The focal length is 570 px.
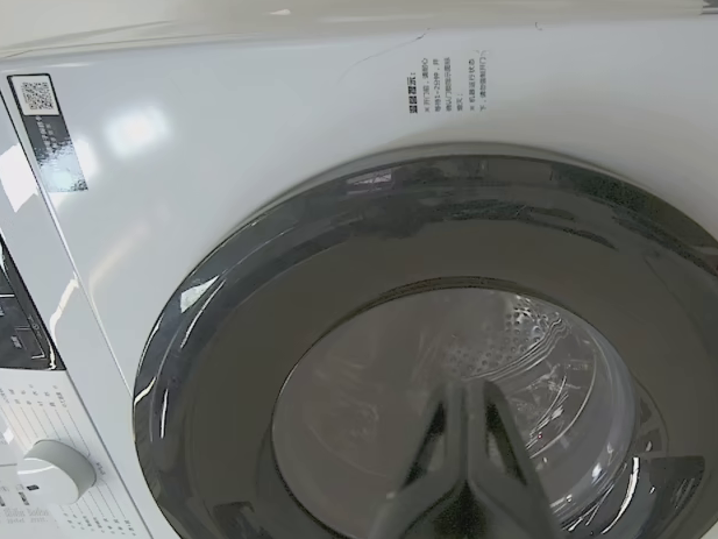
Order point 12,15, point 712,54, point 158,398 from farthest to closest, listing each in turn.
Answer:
point 12,15, point 158,398, point 712,54

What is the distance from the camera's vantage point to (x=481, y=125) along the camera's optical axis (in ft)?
0.966

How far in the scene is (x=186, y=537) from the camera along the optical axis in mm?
419

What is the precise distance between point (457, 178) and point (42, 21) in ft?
1.888

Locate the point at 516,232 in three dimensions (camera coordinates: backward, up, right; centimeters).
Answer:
(-28.7, 1.9, 8.2)

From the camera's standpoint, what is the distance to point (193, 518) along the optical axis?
416mm

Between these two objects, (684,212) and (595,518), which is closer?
(684,212)

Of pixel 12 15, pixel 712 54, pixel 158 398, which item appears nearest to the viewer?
pixel 712 54

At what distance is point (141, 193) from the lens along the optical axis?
0.342m

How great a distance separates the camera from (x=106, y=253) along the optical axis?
36.0 centimetres

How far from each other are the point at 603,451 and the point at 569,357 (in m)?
0.082

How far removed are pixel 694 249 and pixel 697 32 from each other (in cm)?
10.9

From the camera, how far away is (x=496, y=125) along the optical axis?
0.293 metres

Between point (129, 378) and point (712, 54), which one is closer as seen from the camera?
point (712, 54)

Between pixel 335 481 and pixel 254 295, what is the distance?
0.206 m

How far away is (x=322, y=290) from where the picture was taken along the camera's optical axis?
326 millimetres

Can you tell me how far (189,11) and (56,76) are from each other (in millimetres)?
367

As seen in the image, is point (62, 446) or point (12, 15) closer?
point (62, 446)

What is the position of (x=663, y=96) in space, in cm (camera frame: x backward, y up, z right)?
(-27.4, 9.0, 15.7)

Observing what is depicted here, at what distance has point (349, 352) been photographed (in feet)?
1.372

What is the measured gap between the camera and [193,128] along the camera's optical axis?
0.321 m

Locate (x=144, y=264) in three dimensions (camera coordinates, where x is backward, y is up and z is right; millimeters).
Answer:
(-358, 2, -122)

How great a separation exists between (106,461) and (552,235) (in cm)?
34.7
